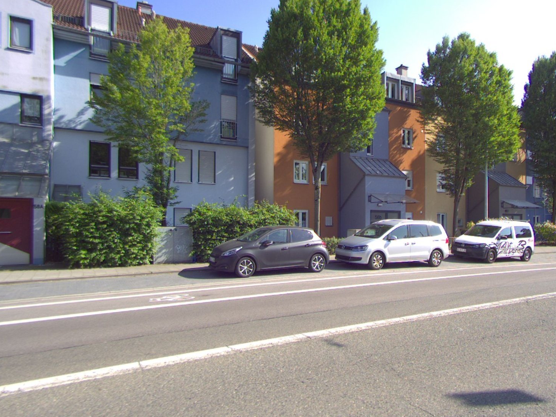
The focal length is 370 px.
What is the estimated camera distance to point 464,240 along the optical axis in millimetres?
16189

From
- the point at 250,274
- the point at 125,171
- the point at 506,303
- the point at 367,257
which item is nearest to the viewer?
the point at 506,303

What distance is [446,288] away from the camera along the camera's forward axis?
815 centimetres

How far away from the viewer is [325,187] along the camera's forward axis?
2206cm

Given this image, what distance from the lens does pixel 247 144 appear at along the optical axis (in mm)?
19025

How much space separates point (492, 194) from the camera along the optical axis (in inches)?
987

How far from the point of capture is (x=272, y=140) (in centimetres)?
2075

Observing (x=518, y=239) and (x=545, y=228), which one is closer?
(x=518, y=239)

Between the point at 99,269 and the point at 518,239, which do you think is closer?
the point at 99,269

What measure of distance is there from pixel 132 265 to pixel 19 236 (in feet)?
12.8

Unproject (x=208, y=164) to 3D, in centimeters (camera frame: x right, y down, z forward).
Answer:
(-338, -203, 1844)

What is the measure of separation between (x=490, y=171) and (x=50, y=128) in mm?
26775

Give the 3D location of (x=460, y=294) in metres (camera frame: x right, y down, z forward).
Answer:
(3.67, 1.66, 7.36)

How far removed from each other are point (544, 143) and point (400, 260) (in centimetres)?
1808

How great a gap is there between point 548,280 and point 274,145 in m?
14.5

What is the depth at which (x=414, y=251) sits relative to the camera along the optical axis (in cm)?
1389

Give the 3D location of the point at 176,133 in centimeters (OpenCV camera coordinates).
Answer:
(-390, -276, 1466)

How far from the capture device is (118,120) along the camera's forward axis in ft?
44.7

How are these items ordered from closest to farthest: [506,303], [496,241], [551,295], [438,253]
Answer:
[506,303] → [551,295] → [438,253] → [496,241]

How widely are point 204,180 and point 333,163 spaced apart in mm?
8086

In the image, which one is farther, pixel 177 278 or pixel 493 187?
pixel 493 187

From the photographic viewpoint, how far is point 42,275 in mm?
10562

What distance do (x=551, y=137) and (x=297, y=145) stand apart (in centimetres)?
1981
